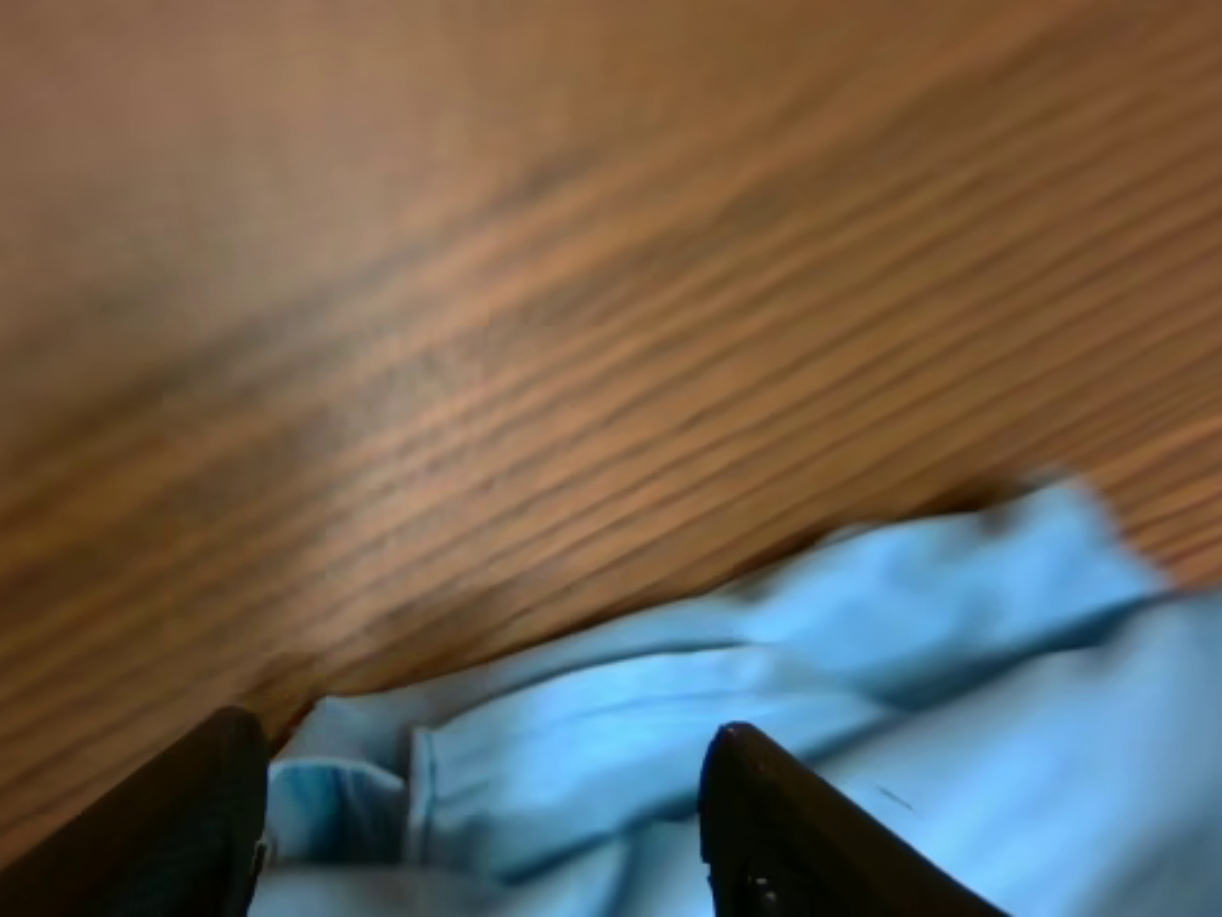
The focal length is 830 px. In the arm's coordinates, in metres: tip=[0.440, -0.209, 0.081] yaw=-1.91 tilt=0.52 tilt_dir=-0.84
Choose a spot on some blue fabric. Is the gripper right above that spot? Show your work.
Blue fabric: at (1039, 709)
Going straight down, the gripper lands at: (380, 616)
Offset right in the picture ≈ 0.173 m
Offset up in the picture ≈ -0.030 m
Picture right, in the arm's axes = (cos(yaw), sin(yaw)) = (cos(-1.91), sin(-1.91)) = (-0.333, -0.943)
Picture up, in the arm's axes = (-sin(yaw), cos(yaw)) = (0.943, -0.333)
Move = offset right * picture right + offset up * picture up = 0.173 * (-0.333, -0.943) + (-0.030) * (0.943, -0.333) = (-0.086, -0.153) m
New position = tip + move = (0.440, -0.209) + (-0.086, -0.153) = (0.354, -0.362) m
Length of the move = sqrt((-0.086)^2 + (-0.153)^2) = 0.176 m
Lined up (within 0.02 m)? 0.176 >= 0.02, so no
